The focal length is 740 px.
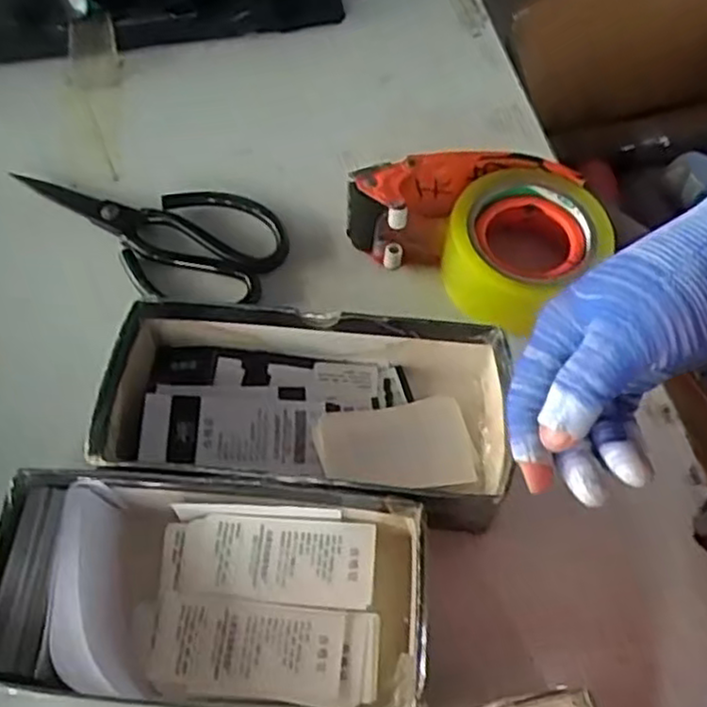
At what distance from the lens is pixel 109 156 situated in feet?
1.928

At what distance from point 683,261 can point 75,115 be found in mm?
500

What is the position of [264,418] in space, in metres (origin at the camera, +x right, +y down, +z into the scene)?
(-0.052, 0.038, 0.433)

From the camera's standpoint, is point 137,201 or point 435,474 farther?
point 137,201

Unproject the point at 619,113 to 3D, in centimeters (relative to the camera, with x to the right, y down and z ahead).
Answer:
(56.2, -50.6, 155.4)

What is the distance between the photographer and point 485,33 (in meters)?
0.660

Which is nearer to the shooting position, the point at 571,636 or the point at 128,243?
the point at 571,636

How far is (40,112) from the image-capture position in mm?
611

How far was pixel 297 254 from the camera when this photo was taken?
1.711 ft

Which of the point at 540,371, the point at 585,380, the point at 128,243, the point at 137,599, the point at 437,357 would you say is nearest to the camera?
the point at 585,380

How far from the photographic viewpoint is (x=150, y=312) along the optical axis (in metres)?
0.443

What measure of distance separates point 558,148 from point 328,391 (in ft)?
3.813

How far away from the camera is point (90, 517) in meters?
0.389

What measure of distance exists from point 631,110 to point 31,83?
4.255ft

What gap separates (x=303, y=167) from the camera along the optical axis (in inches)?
22.96

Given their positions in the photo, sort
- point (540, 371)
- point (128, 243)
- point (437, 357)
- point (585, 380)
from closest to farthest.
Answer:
1. point (585, 380)
2. point (540, 371)
3. point (437, 357)
4. point (128, 243)

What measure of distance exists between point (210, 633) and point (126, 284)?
25.5 cm

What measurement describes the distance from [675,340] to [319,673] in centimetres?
23.1

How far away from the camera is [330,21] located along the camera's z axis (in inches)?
26.52

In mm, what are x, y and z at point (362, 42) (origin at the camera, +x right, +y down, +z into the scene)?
(8, -279, 661)

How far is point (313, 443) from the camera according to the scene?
42.9cm

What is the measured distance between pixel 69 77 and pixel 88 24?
0.174ft

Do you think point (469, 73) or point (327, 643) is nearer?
point (327, 643)
